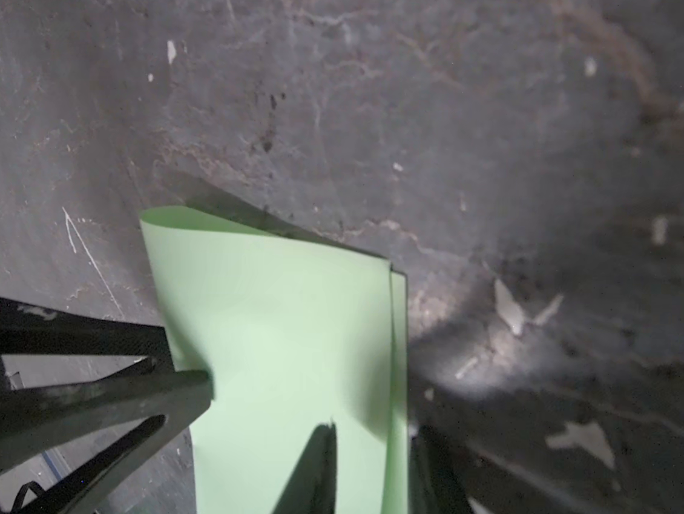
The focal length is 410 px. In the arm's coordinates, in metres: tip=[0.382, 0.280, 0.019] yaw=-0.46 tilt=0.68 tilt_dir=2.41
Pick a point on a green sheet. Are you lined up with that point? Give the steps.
Green sheet: pixel (284, 316)
Going straight down, the gripper lands at: (387, 427)
Gap right in the image ≈ -0.033 m
Gap up in the image ≈ 0.017 m
Image right, in the arm's axes = (cos(yaw), sin(yaw)) = (cos(-0.46), sin(-0.46)) = (0.896, -0.444)
Image up, in the arm's axes = (-sin(yaw), cos(yaw)) = (0.444, 0.896)
Move = gap right · image right + gap up · image up = -0.033 · (0.896, -0.444) + 0.017 · (0.444, 0.896) = (-0.022, 0.030) m
Target = tip + move = (0.382, 0.280) + (-0.022, 0.030) = (0.360, 0.310) m
Length of the move = √((-0.022)² + 0.030²) = 0.037 m
Lined up (within 0.02 m)? 0.037 ≥ 0.02, so no
